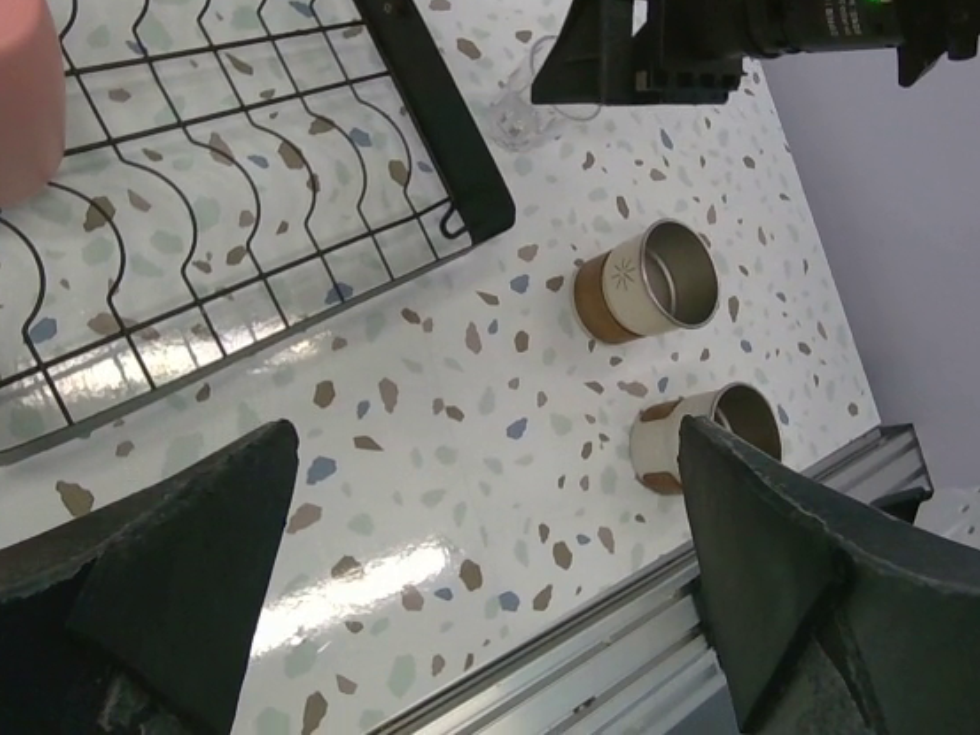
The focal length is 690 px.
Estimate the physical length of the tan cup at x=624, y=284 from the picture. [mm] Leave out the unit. 102
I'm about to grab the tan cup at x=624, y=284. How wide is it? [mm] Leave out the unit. 69
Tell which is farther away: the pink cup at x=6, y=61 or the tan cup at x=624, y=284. tan cup
